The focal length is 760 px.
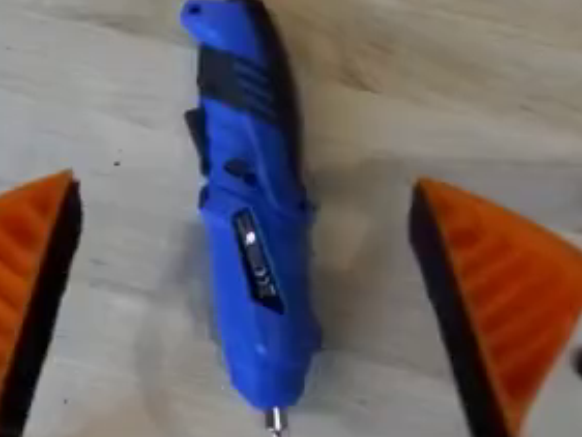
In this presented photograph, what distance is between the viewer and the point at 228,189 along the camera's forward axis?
1.188 feet

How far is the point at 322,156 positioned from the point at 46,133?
0.148m

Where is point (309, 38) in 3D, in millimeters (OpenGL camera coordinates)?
(10, 96, -402)

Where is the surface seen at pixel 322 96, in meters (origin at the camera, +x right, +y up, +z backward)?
(0.016, 0.065, -0.402)

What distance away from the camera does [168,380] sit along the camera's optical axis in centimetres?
40.0

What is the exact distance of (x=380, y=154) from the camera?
1.321ft

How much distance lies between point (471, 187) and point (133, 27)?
0.198 metres

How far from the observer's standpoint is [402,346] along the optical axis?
0.403 m

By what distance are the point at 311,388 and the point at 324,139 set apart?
0.428ft

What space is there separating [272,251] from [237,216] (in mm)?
24

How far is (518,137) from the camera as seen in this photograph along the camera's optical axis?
40.4cm

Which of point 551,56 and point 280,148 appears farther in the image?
point 551,56

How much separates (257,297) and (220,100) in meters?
0.097

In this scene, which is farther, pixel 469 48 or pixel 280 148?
pixel 469 48

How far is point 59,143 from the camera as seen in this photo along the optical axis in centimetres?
39.9

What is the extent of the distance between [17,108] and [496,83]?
10.02 inches

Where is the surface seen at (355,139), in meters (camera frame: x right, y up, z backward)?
(0.033, 0.042, -0.402)

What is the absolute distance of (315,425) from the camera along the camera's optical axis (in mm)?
402

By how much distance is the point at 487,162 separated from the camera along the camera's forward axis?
404 mm

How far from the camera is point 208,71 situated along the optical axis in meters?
0.369
